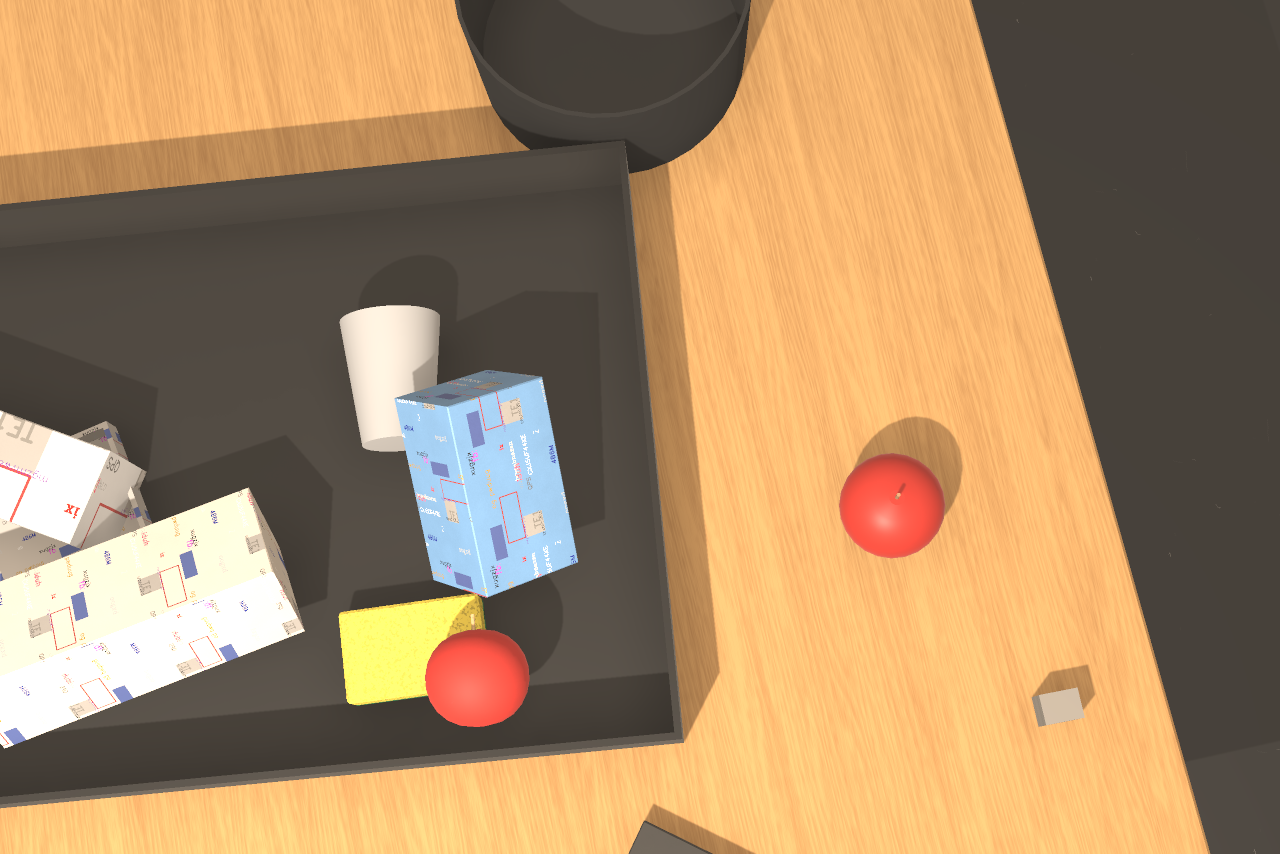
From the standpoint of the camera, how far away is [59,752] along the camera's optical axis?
1175 millimetres

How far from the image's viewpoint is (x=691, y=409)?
1.21m

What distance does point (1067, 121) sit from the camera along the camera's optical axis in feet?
7.34

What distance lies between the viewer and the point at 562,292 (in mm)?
1228

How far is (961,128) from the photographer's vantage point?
1.25m

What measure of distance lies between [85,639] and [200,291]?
0.28m

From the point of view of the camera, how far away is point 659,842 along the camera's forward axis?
3.708ft

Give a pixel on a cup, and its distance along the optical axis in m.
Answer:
[388,366], 1.156 m

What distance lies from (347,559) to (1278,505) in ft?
4.43

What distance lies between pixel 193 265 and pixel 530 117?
27.2 centimetres

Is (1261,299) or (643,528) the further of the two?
(1261,299)

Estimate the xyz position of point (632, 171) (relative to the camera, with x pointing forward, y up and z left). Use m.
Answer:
(1.245, 0.183, 0.005)

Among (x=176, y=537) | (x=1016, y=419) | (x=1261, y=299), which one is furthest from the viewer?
(x=1261, y=299)

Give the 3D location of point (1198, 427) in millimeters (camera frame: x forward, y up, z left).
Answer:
(2147, -1, -690)

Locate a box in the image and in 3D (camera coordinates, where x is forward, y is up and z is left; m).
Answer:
[487,481], at (1.089, -0.034, 0.096)

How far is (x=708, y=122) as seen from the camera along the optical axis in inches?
48.29

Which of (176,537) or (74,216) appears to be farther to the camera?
(74,216)

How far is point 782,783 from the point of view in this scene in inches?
45.46

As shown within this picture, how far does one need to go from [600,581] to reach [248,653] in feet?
0.80
